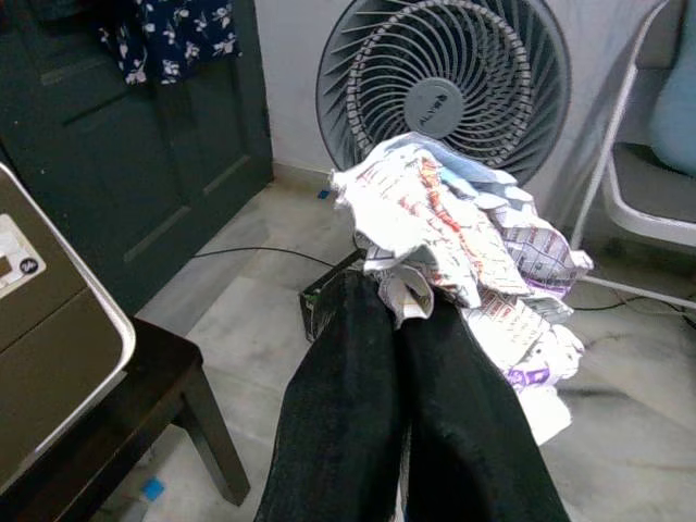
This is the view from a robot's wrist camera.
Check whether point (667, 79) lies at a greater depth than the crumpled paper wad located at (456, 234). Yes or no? yes
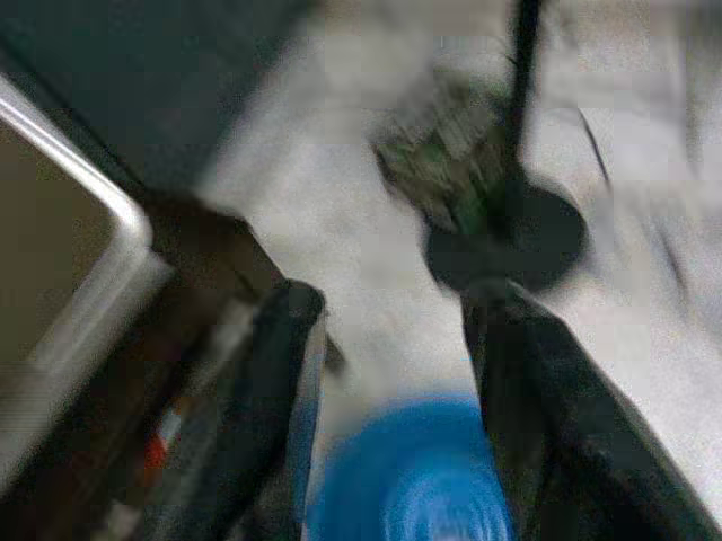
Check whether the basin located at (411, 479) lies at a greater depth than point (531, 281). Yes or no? no
